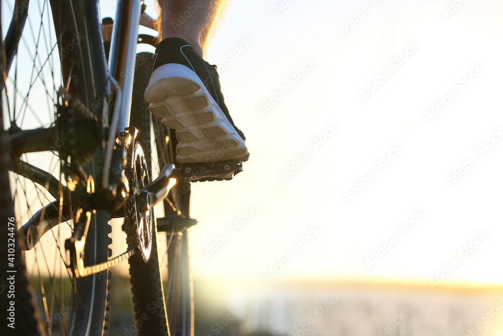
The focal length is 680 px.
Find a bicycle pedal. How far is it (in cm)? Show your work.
Position in the image: (212, 171)
Edges: (181, 173), (242, 168)
Apparent size = √((242 - 181)² + (173 - 168)²) = 61 px
Real size ≈ 9.8 cm
Depth = focal length × real size / apparent size = 680 × 9.8 / 61 = 109.2 cm
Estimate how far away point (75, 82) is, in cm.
90.9
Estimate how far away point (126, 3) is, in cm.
100.1
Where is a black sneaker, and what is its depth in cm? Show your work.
Position in the image: (193, 105)
Edges: (160, 43), (222, 160)
Apparent size = √((222 - 160)² + (160 - 43)²) = 132 px
Real size ≈ 20.2 cm
Depth = focal length × real size / apparent size = 680 × 20.2 / 132 = 104.1 cm
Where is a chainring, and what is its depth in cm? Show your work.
Position in the image: (131, 207)
Edges: (135, 141), (145, 261)
Apparent size = √((145 - 135)² + (261 - 141)²) = 120 px
Real size ≈ 17.2 cm
Depth = focal length × real size / apparent size = 680 × 17.2 / 120 = 97.5 cm
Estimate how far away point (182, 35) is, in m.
1.07
